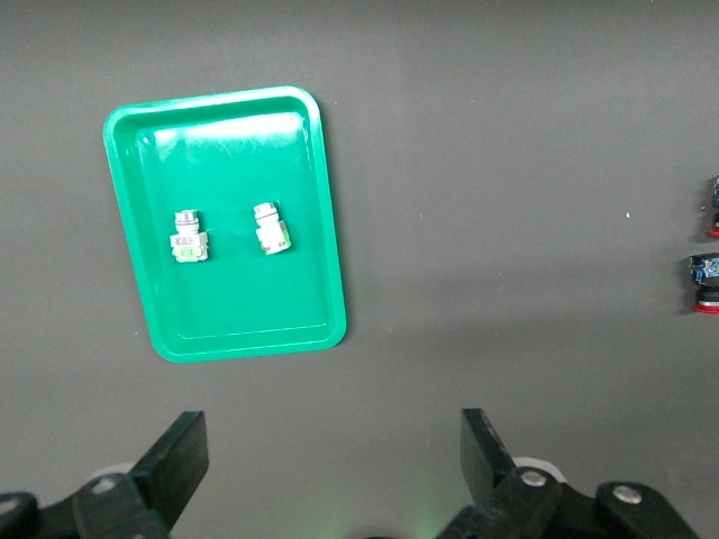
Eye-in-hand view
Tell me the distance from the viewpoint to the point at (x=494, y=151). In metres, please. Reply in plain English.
From the viewpoint of this photo, the point at (x=494, y=151) is 0.55 metres away.
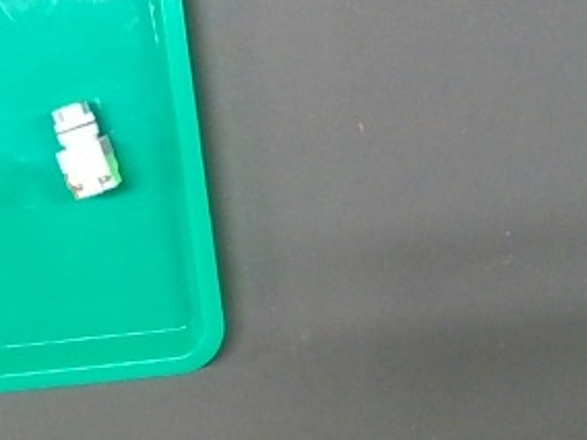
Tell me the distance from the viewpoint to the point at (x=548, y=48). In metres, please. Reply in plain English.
From the viewpoint of this photo, the point at (x=548, y=48) is 0.56 metres away.
